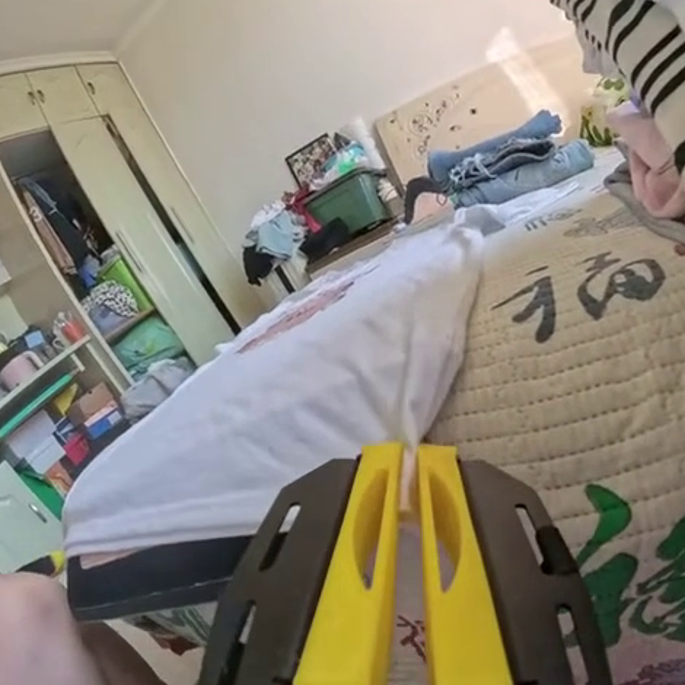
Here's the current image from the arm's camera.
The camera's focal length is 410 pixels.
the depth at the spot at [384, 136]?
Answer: 2.90m
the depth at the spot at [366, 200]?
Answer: 2.80m
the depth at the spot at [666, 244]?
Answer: 0.25m
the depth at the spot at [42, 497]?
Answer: 2.20m
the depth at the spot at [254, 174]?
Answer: 3.42m
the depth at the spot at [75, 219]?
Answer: 2.93m
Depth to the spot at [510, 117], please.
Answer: 2.44m
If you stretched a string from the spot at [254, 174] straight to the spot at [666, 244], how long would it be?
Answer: 3.58m
